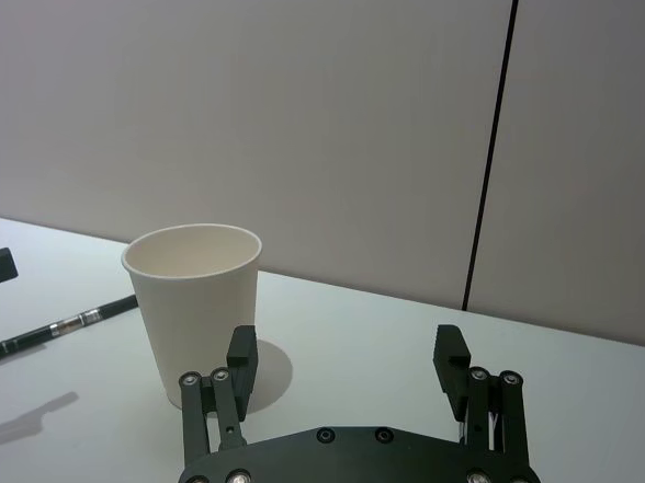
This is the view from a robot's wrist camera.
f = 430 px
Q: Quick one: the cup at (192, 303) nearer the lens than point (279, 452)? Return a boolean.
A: false
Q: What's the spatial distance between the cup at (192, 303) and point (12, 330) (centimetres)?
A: 24.6 centimetres
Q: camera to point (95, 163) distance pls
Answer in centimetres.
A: 54.0 centimetres
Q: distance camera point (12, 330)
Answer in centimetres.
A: 38.2 centimetres
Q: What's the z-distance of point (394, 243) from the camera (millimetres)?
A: 435 millimetres
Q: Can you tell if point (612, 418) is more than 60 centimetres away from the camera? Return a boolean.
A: false
